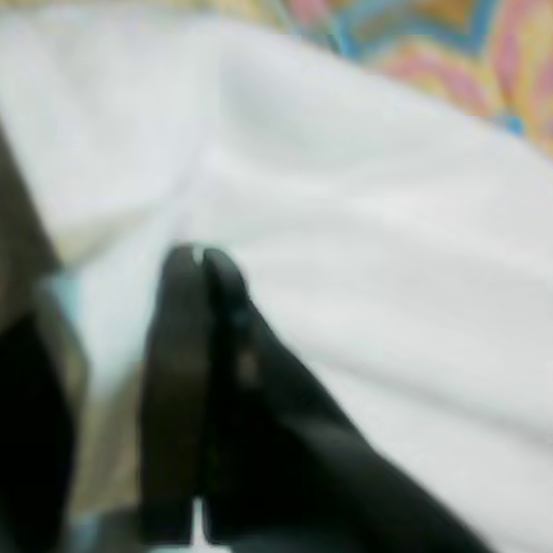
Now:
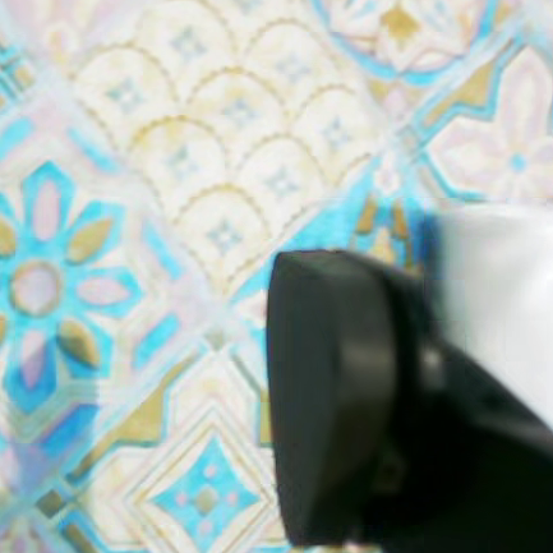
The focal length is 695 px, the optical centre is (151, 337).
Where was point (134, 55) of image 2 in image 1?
out of view
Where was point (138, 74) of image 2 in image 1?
out of view
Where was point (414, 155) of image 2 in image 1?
out of view
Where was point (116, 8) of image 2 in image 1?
out of view
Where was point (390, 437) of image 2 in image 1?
on the gripper
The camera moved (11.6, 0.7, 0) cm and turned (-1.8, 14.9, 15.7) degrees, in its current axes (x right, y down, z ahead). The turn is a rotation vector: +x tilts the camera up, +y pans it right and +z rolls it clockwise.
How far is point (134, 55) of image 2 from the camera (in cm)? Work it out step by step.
Same point in image 1: out of view, so can't triangulate
Depth ~ 22.6 cm
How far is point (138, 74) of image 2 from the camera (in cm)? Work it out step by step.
Same point in image 1: out of view, so can't triangulate
Depth ~ 22.6 cm
